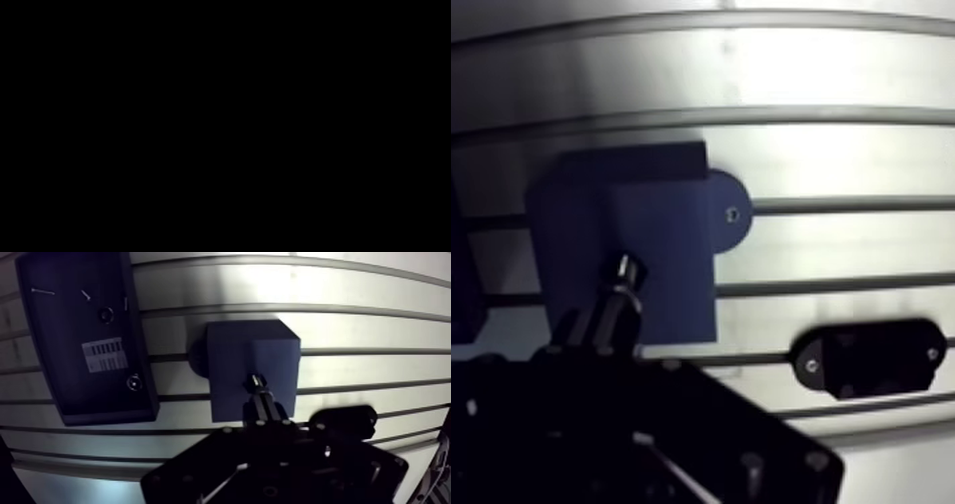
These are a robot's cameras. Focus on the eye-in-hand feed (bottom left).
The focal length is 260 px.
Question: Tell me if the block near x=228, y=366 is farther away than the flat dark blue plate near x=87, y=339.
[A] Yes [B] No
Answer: B

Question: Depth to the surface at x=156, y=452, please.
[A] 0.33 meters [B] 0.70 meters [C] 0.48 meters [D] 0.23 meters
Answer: A

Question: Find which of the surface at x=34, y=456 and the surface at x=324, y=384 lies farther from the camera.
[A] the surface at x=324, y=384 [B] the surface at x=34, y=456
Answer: B

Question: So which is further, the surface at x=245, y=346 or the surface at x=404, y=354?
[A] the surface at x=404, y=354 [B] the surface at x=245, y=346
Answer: A

